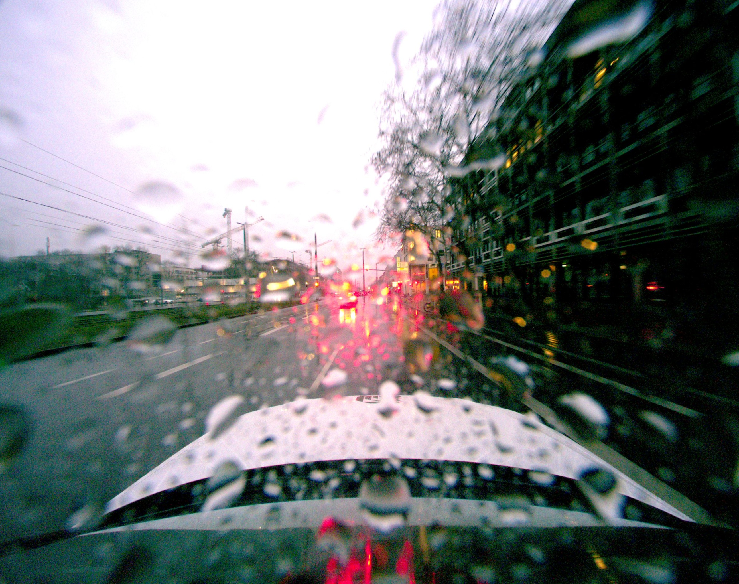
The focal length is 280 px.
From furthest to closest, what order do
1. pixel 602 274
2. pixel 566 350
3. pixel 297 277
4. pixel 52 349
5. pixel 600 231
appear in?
pixel 297 277
pixel 602 274
pixel 600 231
pixel 52 349
pixel 566 350

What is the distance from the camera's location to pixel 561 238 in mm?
19257

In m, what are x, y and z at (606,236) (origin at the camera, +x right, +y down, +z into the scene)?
(14.14, -3.23, 16.84)

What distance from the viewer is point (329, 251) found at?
50.8 metres

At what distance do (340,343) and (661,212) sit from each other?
1567 cm

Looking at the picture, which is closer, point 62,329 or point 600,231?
point 62,329

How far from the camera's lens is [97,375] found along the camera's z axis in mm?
5395

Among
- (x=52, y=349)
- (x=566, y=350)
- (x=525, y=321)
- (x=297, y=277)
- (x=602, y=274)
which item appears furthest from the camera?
(x=297, y=277)

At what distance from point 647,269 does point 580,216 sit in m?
4.78

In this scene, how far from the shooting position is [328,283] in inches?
2020

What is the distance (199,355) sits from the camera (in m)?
6.57

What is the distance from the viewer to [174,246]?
15.2 meters

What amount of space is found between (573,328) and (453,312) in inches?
376

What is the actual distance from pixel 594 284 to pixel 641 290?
8.44 metres

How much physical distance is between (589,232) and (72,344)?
2424 cm

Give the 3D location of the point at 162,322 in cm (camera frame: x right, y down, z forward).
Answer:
(-1113, 166, 1453)

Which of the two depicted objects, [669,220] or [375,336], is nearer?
[669,220]

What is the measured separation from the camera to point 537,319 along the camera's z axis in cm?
1281

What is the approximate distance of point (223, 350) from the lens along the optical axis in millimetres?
7538

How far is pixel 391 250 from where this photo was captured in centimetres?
5100

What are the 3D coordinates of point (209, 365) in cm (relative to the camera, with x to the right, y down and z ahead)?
(-369, 165, 618)

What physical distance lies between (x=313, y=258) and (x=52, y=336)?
40.9 m
